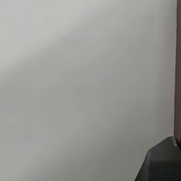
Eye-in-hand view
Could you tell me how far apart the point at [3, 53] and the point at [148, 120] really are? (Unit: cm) 5.5 cm
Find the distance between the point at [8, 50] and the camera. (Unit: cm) Somewhere near 12.8 cm.
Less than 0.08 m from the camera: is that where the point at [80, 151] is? No
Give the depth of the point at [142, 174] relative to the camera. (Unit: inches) About 2.9 in.
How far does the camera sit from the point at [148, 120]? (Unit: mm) 113 mm.
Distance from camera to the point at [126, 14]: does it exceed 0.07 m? Yes
